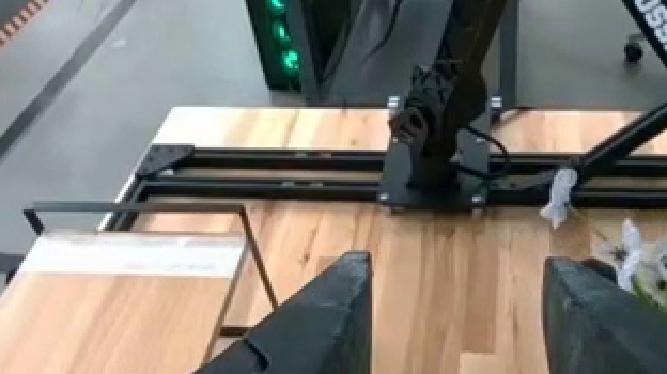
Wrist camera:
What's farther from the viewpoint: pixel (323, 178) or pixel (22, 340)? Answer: Pixel (323, 178).
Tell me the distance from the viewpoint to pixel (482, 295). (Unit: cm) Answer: About 71.0 cm.
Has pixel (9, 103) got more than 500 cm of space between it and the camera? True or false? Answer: False.
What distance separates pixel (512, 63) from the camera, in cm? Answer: About 191.2 cm.
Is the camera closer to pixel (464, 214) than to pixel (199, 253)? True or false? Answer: False.
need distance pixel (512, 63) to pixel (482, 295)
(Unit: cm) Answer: About 133.5 cm.
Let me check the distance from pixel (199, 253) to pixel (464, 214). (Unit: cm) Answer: About 33.0 cm.
